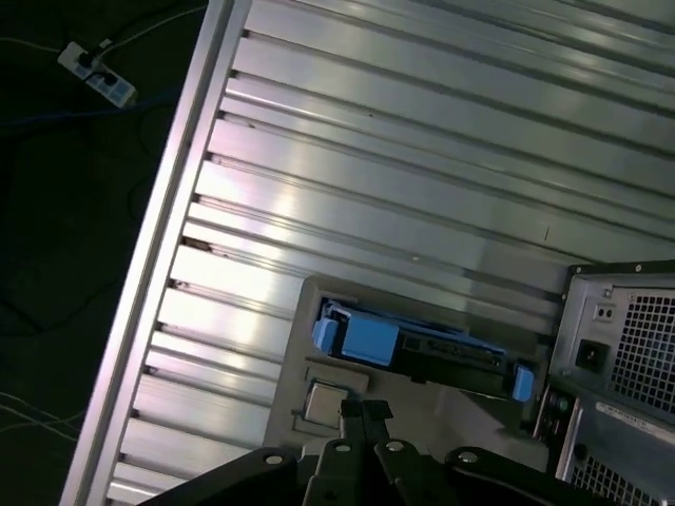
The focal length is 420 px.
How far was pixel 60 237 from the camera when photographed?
1181 millimetres

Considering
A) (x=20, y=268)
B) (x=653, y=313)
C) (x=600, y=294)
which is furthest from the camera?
(x=20, y=268)

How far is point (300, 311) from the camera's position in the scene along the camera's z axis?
14.48 inches

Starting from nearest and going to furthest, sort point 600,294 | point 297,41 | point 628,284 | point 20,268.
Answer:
point 628,284, point 600,294, point 297,41, point 20,268

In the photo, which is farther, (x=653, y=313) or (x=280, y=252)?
(x=280, y=252)

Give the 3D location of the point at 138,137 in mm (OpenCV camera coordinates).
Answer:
(-570, -349, 1207)

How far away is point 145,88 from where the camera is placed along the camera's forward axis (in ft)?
3.997

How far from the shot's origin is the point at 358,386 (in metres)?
0.358

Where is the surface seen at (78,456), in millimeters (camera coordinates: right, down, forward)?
(-226, 176, 364)

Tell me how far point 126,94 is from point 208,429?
1149 mm

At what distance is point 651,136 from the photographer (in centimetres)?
39.4

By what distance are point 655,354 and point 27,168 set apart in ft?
4.774

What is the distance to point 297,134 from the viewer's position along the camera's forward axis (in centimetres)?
38.8

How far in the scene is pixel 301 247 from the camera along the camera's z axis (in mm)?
381

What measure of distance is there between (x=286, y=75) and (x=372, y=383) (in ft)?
0.955

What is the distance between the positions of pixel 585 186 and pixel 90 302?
4.055ft

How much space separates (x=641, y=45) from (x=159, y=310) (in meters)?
0.519

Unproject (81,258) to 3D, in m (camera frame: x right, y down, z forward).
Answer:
(-0.721, 0.003, 1.182)

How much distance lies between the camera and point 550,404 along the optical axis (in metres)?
0.357

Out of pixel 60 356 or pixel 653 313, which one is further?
pixel 60 356

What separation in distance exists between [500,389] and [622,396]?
0.465 ft

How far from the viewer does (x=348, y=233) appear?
1.254 ft

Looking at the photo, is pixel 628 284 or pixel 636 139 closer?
pixel 628 284
